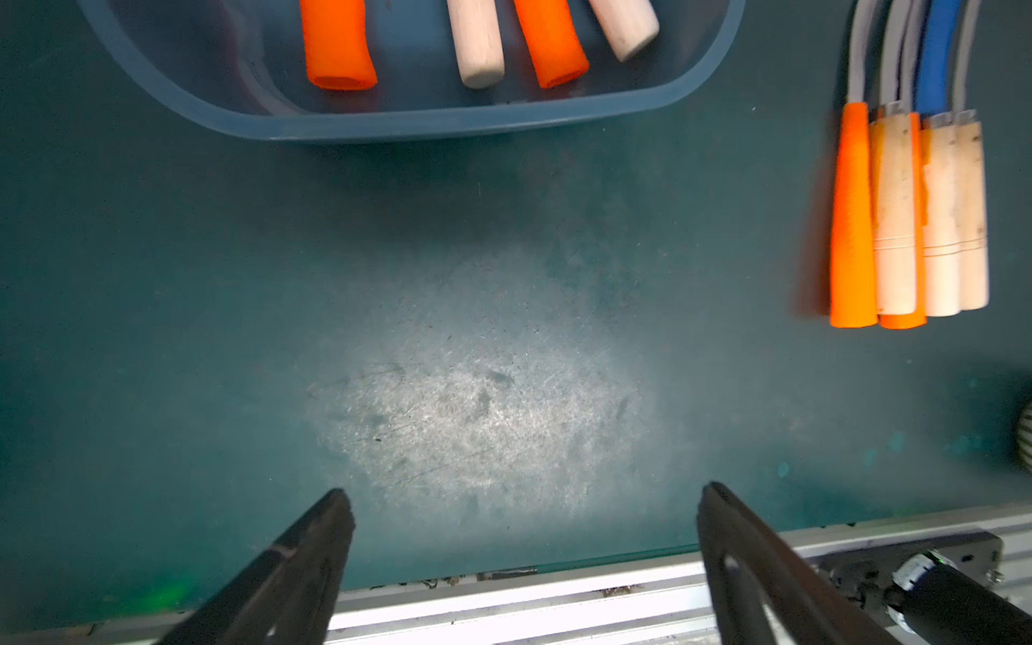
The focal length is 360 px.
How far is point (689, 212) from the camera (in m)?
0.247
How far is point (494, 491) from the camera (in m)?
0.249
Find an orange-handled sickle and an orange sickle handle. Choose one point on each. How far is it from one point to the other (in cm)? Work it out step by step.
Orange-handled sickle: pixel (338, 61), depth ≈ 17.1 cm
Orange sickle handle: pixel (854, 310), depth ≈ 25.5 cm
Offset in the image plane ≈ 34.3 cm
Depth offset = 25.5 − 17.1 = 8.4 cm
Total distance = √(offset in the image plane² + depth offset²) = √(34.3² + 8.4²) = 35.3 cm
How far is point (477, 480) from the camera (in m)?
0.245
